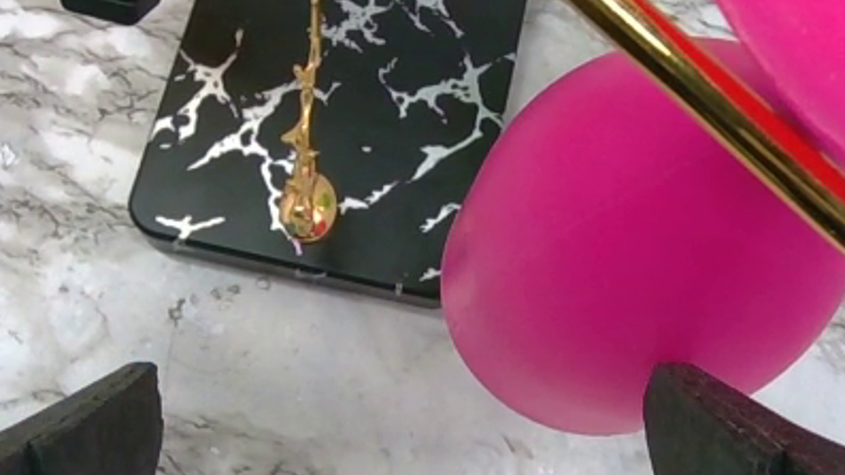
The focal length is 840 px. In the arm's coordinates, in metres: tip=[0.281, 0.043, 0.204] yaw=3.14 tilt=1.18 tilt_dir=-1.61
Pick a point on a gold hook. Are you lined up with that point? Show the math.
Gold hook: pixel (307, 207)
Going straight down, the gripper lands at: (375, 464)
Gap right in the picture ≈ -0.028 m
Gap up in the picture ≈ 0.094 m
Picture right, in the arm's axes = (cos(yaw), sin(yaw)) = (cos(3.14), sin(3.14)) = (-1.000, 0.002)
Picture up, in the arm's axes = (-sin(yaw), cos(yaw)) = (-0.002, -1.000)
Move = gap right × picture right + gap up × picture up = -0.028 × (-1.000, 0.002) + 0.094 × (-0.002, -1.000) = (0.028, -0.094) m
New position = tip + move = (0.281, 0.043) + (0.028, -0.094) = (0.309, -0.051) m
Length of the move = √(0.028² + (-0.094)²) = 0.098 m
Lined up (within 0.02 m)? 0.098 ≥ 0.02, so no
